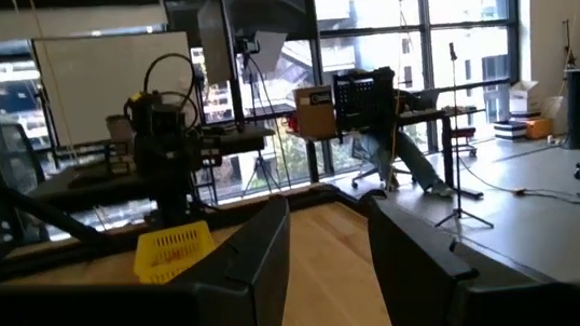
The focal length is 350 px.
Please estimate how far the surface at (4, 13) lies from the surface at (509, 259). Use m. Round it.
About 4.34 m.
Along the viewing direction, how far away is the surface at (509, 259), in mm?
It's about 2045 mm away.
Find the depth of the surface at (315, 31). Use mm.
Around 3746 mm.
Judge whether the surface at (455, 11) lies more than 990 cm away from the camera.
No
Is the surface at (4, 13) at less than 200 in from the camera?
Yes
